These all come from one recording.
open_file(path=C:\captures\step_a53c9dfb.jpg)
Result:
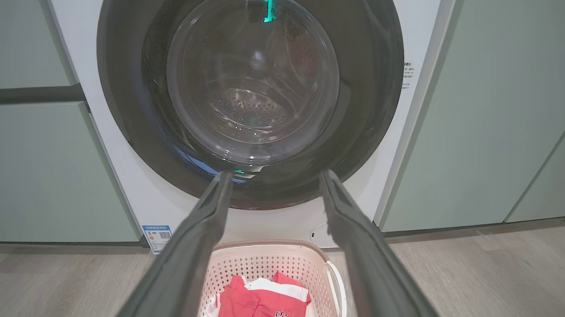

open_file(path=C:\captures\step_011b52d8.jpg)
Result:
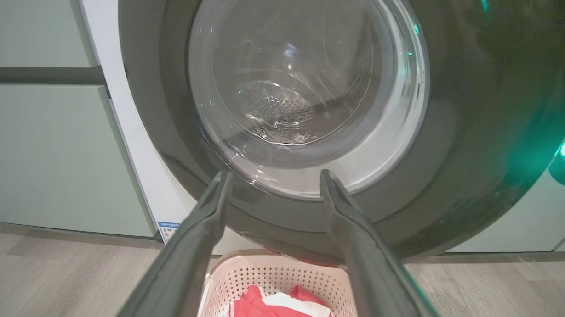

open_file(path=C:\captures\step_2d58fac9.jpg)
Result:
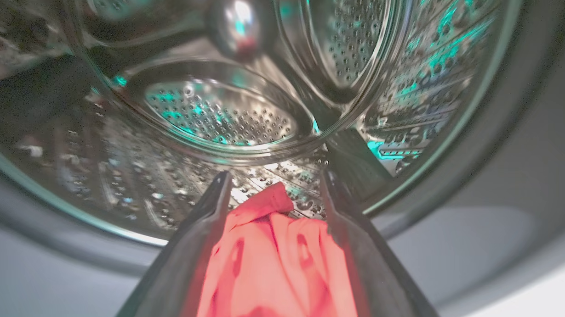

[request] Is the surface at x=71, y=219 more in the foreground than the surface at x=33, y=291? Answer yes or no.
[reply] No.
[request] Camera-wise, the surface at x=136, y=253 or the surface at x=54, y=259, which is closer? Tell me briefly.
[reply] The nearer one is the surface at x=54, y=259.
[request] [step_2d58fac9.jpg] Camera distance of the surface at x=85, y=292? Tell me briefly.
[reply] Roughly 14.0 cm.
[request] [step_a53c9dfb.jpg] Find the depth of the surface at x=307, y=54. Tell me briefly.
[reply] 38.0 cm or so.
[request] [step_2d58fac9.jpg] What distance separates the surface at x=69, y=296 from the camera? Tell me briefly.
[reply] Roughly 13.2 cm.
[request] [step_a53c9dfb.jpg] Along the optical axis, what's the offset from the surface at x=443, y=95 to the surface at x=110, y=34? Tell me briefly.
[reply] -11.8 cm, approximately.
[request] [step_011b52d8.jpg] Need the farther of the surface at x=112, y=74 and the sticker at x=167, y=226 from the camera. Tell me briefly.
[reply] I think the sticker at x=167, y=226.
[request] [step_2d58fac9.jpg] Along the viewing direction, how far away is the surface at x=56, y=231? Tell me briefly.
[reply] I'd say 14.9 cm.
